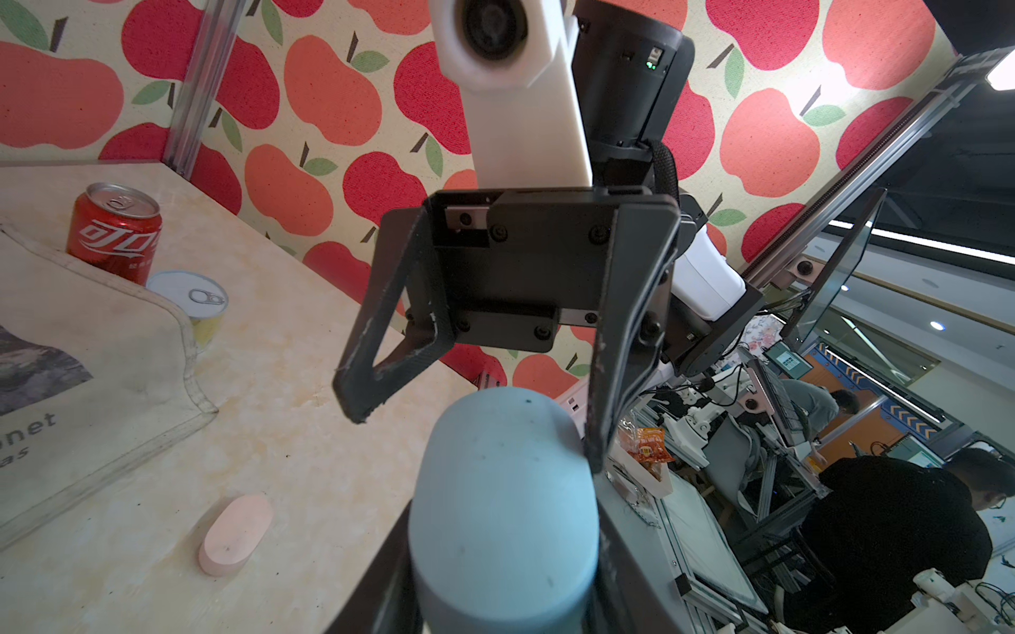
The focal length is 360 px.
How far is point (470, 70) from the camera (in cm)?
9.9
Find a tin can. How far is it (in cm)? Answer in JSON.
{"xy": [114, 221], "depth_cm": 35.9}
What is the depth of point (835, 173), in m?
0.635
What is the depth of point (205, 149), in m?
0.705
